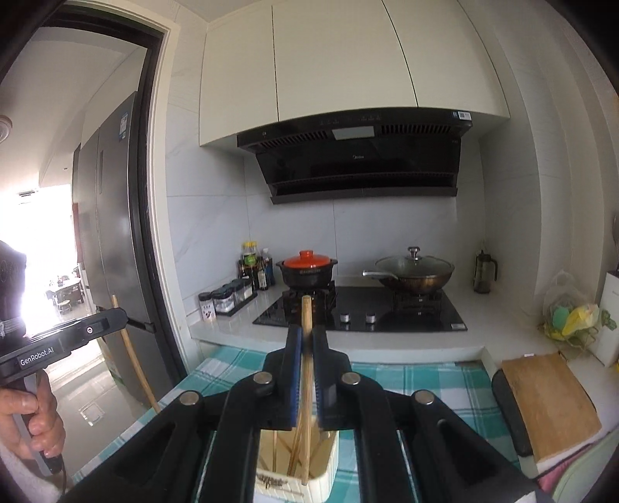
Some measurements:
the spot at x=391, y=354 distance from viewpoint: 613 mm
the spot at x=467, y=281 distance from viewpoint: 1008 mm
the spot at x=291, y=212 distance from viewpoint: 1220 mm
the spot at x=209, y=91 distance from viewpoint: 789 mm
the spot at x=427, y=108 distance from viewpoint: 590 mm
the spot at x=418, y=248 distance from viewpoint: 824 mm
